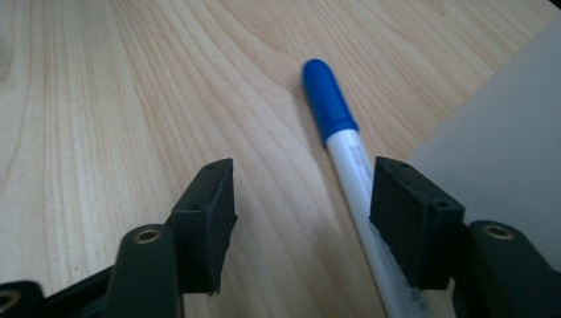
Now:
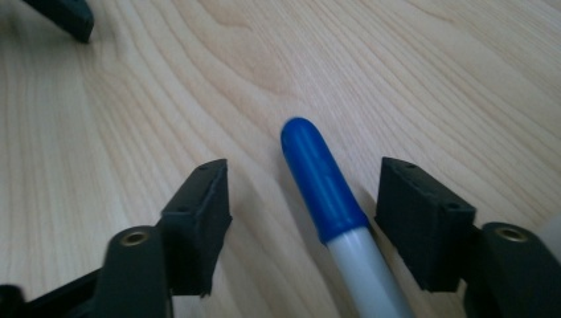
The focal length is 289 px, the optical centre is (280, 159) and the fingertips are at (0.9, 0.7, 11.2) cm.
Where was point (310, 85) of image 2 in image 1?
[299, 48]
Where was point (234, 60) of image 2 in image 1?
[242, 16]
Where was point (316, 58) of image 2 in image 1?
[306, 33]
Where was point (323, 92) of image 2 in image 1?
[308, 55]
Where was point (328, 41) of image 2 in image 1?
[316, 24]
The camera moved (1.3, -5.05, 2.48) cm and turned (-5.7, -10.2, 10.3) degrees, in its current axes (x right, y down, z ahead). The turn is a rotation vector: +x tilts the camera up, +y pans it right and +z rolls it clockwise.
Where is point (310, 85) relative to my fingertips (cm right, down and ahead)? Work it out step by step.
In image 1: (299, 48)
Lens distortion: small
With the camera's turn undone = (299, 48) rotated by (5.7, 10.2, -10.3) degrees = (329, 4)
Shift in y = 4 - 85 = -81 px
Pixels from centre = 4 - 159 = -155 px
Depth = (focal length * move down - pixels from centre * move ahead) / shift = (289 * (-5.05) - (-155) * 2.48) / (-81) = (-1459.45 - (-384.4)) / (-81) = -1075.05 / (-81) = 13.3 cm
Right of the camera = (x - centre x) * depth / focal length = (310 - 280) * 13.3 / 289 = 1.4 cm
Down from the camera = (y - centre y) * depth / focal length = (85 - 159) * 13.3 / 289 = -3.4 cm
Offset = (right, down, depth) - fingertips = (1.4, -3.4, 13.3) - (0.9, 0.7, 11.2) = (0.5, -4.1, 2.1) cm
Between the fingers? no
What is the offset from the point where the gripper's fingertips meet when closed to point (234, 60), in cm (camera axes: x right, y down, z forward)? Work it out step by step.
In image 1: (242, 16)
Lens distortion: small
With the camera's turn undone = (242, 16) rotated by (5.7, 10.2, -10.3) degrees = (264, -14)
Shift in y = -14 - 60 = -74 px
Pixels from centre = -14 - 159 = -173 px
Depth = (focal length * move down - pixels from centre * move ahead) / shift = (289 * (-5.05) - (-173) * 2.48) / (-74) = (-1459.45 - (-429.04)) / (-74) = -1030.41 / (-74) = 13.9 cm
Right of the camera = (x - centre x) * depth / focal length = (234 - 280) * 13.9 / 289 = -2.2 cm
Down from the camera = (y - centre y) * depth / focal length = (60 - 159) * 13.9 / 289 = -4.8 cm
Offset = (right, down, depth) - fingertips = (-2.2, -4.8, 13.9) - (0.9, 0.7, 11.2) = (-3.1, -5.5, 2.7) cm
Between the fingers? no
